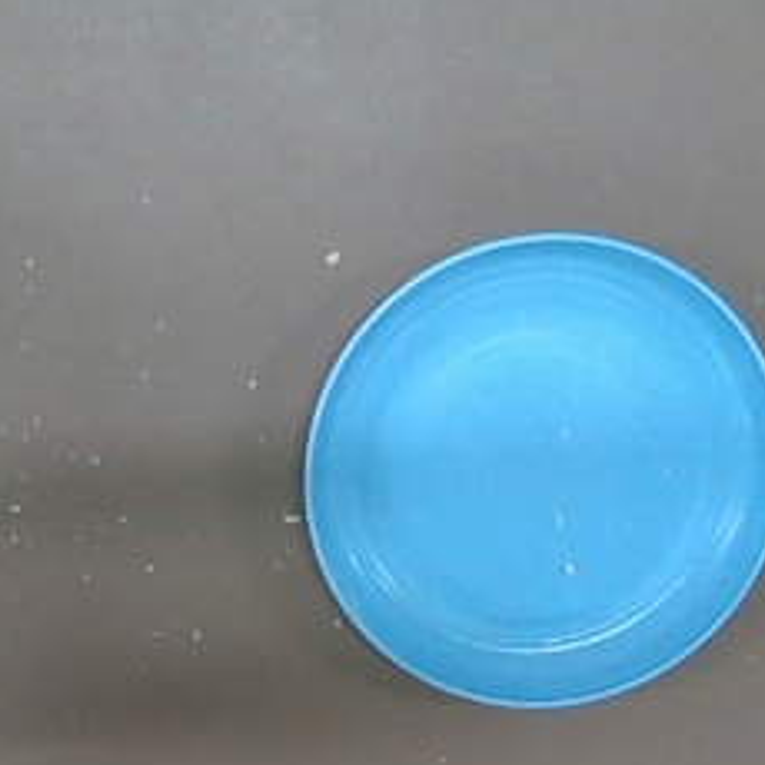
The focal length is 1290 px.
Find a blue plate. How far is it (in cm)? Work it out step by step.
Pixel: (547, 440)
Edge pixels: (547, 237), (547, 706)
Apparent span = 706 − 237 = 469 px
Physical span ≈ 19.9 cm
Depth = focal length × physical span / apparent span = 1290 × 19.9 / 469 = 54.7 cm
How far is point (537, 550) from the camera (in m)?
0.56
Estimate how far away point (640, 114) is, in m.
0.52
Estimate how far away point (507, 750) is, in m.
0.59
